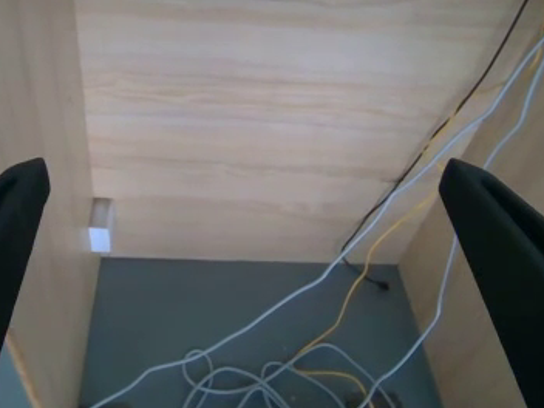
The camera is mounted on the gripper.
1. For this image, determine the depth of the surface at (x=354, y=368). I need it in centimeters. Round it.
Approximately 112 cm.
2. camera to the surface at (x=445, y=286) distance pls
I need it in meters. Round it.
Somewhere near 1.11 m.
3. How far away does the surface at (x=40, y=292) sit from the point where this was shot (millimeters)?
About 597 mm from the camera.
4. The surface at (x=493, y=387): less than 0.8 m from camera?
No
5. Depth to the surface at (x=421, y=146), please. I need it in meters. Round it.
Maybe 1.03 m.
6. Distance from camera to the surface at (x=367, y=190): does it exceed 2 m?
No
